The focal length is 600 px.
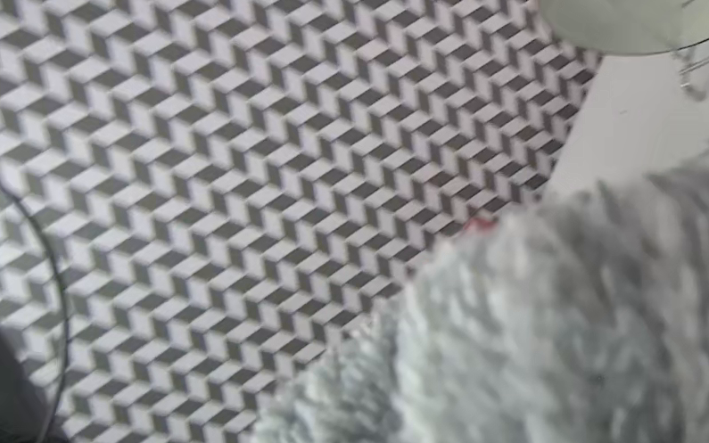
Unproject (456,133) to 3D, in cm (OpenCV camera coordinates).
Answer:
(13.4, -10.6, 76.4)

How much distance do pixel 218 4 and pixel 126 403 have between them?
43.7 centimetres

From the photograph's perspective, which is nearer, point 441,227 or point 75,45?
point 75,45

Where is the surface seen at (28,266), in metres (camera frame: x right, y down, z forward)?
(-0.321, 0.035, 0.746)

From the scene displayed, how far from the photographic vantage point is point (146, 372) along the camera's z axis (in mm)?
801

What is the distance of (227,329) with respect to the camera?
0.801 meters

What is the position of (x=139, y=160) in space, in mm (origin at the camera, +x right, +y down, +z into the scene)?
(-220, -67, 734)

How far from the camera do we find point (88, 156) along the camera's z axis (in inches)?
28.66

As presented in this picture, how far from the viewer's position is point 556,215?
0.063m

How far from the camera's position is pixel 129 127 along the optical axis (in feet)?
2.372

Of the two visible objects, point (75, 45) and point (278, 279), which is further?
point (278, 279)

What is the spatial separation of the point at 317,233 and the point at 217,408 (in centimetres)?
22.7

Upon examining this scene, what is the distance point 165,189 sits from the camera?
29.38 inches

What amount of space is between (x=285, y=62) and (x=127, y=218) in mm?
233

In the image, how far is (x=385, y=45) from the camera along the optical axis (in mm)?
722

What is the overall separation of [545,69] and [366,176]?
0.270m

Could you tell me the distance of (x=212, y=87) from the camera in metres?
0.719

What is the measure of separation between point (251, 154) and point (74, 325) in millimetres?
250

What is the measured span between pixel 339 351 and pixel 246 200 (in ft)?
2.262

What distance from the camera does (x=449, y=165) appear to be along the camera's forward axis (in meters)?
0.774
